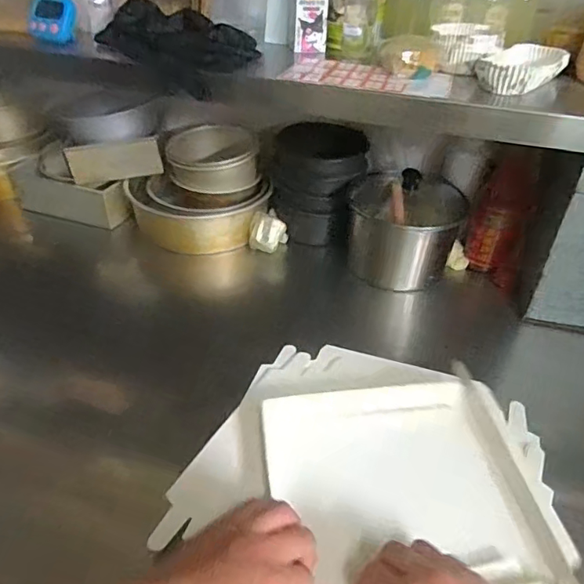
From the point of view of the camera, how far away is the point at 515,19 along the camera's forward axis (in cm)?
75.2

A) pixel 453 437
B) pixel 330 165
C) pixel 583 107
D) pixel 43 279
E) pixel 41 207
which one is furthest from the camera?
pixel 43 279

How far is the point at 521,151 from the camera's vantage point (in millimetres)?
797

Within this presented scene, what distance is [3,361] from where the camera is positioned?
1.311 m

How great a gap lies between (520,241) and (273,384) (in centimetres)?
47.9

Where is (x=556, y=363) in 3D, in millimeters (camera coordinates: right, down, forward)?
(426, 116, 835)

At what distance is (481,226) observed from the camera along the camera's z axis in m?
0.845

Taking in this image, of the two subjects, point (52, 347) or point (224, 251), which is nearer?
point (224, 251)

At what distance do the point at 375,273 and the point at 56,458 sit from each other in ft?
3.548

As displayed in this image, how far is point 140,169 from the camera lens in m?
1.004

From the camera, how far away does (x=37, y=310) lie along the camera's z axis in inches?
50.05

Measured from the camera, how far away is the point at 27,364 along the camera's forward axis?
1335mm

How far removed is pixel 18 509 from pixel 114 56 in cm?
122.2

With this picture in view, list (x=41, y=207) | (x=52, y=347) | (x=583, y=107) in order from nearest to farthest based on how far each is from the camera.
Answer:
(x=583, y=107), (x=41, y=207), (x=52, y=347)

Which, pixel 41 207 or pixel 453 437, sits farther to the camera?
pixel 41 207

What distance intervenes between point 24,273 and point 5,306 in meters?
0.109

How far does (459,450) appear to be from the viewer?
0.547 m

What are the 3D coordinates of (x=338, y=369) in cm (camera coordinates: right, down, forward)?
(6.0, 10.1, 67.6)

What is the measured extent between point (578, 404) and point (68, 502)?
1.311 m

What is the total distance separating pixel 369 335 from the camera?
38.74 inches

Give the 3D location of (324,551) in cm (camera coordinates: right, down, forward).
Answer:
(3.4, 26.4, 52.4)

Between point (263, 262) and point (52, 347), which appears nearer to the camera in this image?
point (263, 262)

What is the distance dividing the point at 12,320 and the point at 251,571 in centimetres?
108.9
